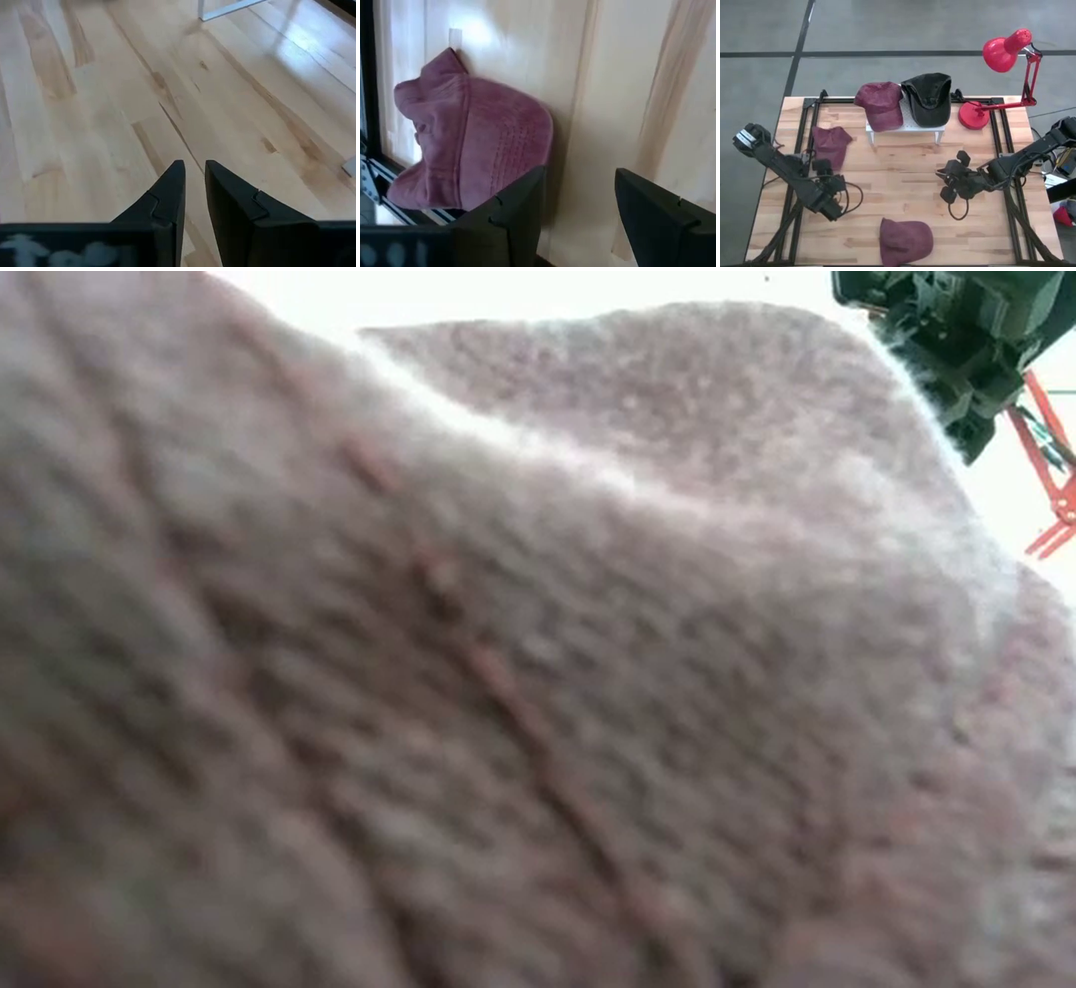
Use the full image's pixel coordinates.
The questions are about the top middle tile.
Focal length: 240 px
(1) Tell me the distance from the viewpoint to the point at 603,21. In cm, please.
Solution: 16.4 cm.
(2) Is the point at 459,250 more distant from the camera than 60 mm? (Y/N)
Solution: N.
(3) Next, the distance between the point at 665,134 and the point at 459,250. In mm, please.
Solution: 148 mm.
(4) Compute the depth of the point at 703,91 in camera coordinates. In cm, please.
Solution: 13.4 cm.
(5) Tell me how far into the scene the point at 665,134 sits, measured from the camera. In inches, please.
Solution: 5.9 in.
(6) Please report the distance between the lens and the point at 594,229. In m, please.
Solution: 0.195 m.
